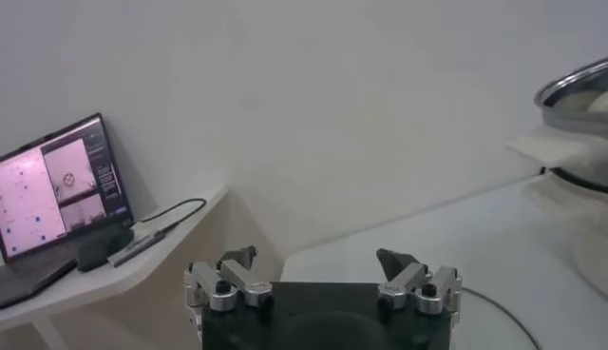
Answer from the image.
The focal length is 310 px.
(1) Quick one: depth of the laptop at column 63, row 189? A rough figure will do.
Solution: Roughly 698 mm.
